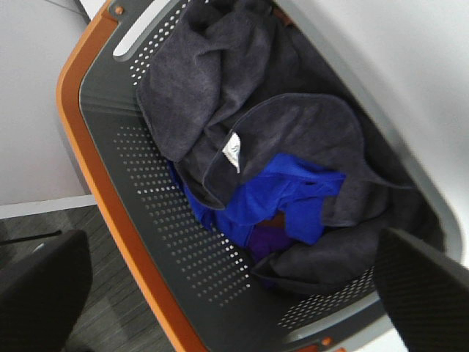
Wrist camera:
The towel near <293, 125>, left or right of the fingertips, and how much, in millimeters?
right: 70
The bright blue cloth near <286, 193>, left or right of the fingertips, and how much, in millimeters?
right: 63
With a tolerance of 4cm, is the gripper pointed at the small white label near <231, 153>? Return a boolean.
False
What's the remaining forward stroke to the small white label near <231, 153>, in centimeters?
24.7
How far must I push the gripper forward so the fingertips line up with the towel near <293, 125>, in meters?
0.280
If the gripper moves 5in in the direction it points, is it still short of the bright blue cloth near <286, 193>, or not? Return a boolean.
True
